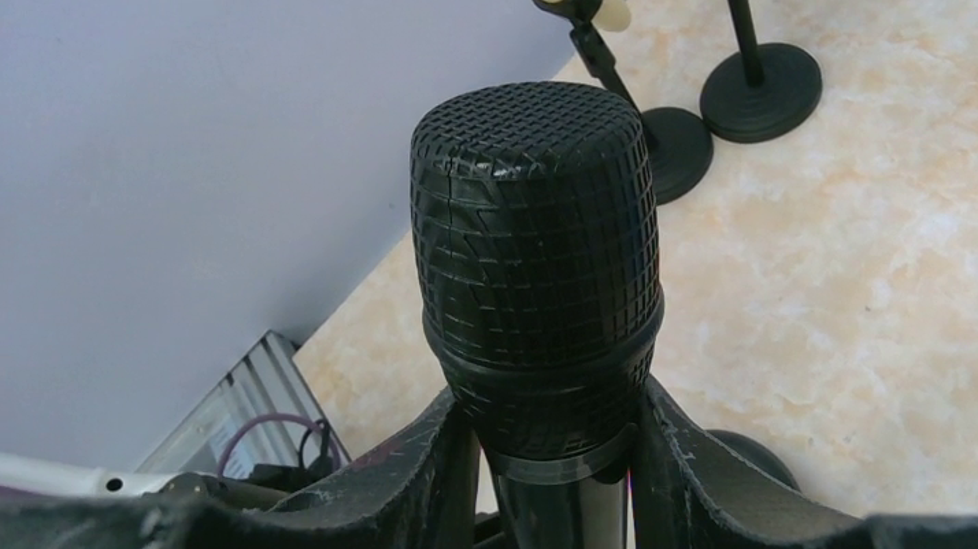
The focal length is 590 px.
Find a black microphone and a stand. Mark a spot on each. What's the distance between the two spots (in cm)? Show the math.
Black microphone: pixel (533, 199), depth ≈ 8.7 cm
Stand: pixel (762, 88), depth ≈ 54.9 cm
Gap across the image ≈ 25.9 cm
Depth gap = 54.9 - 8.7 = 46.2 cm
Distance = √(gap across the image² + depth gap²) = √(25.9² + 46.2²) = 53.0 cm
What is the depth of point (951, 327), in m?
0.411
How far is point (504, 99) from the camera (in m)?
0.101
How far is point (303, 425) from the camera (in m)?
0.615
